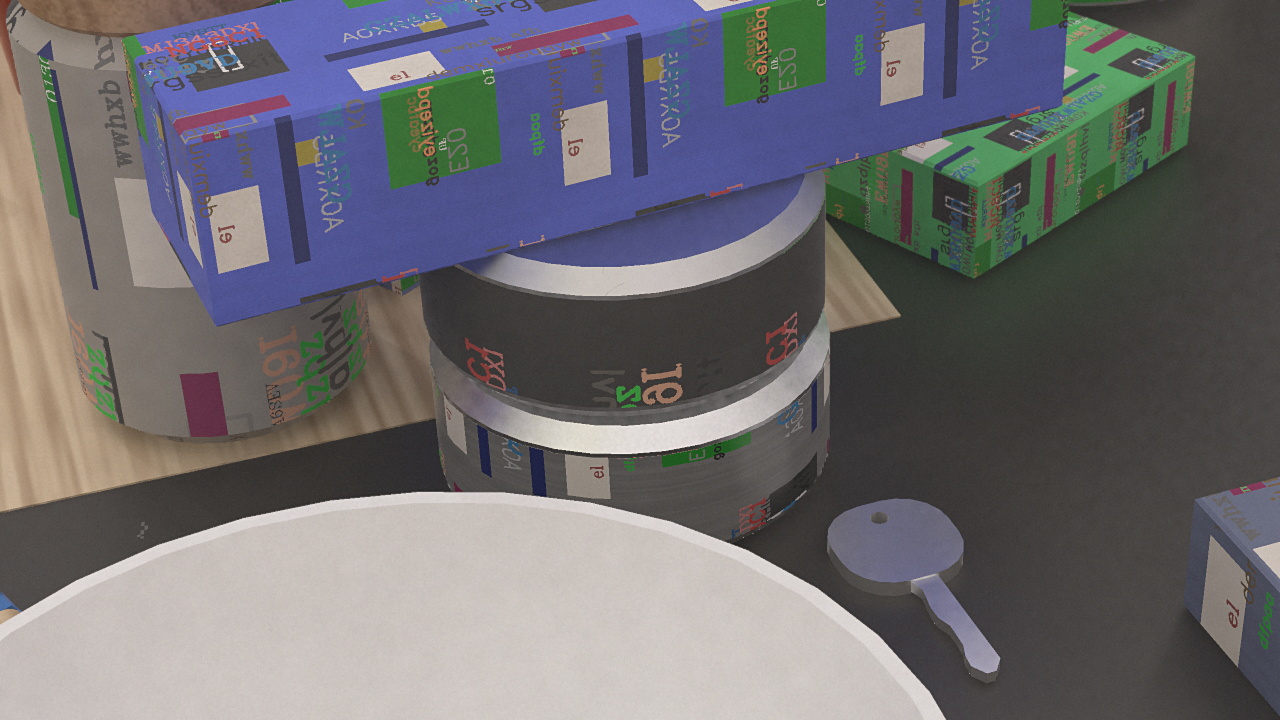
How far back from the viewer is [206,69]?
17.97 inches

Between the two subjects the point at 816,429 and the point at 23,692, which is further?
the point at 816,429

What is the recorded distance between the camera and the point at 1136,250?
59.9 centimetres

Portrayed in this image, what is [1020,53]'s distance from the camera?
1.644 ft

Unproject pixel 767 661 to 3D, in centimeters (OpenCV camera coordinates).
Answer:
(2.1, 4.9, 39.7)

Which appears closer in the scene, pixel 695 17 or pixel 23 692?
pixel 23 692

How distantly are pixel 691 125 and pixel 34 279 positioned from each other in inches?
8.25

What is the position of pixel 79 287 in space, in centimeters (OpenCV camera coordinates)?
(-12.1, -1.6, 52.8)

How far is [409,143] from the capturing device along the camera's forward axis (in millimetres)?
452

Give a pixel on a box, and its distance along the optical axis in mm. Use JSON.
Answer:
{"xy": [533, 120], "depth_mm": 461}

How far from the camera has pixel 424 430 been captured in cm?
54.8

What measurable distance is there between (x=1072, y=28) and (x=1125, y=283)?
8.6 cm

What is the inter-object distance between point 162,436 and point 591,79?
0.14 meters

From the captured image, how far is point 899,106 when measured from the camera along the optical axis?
49.5cm

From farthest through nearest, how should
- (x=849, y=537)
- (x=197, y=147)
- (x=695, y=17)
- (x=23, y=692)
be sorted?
(x=849, y=537) > (x=695, y=17) > (x=197, y=147) > (x=23, y=692)

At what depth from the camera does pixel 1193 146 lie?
2.102 feet

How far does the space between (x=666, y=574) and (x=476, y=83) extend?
0.10 metres

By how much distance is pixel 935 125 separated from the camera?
0.50 m
